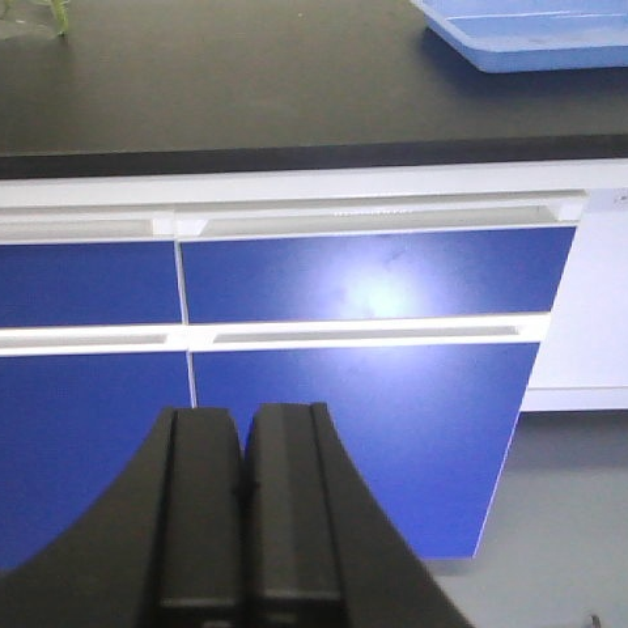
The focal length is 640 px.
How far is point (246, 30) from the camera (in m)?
0.797
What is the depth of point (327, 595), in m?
0.073
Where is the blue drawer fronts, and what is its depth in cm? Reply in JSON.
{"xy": [363, 276], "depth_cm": 63.6}
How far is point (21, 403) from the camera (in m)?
0.730
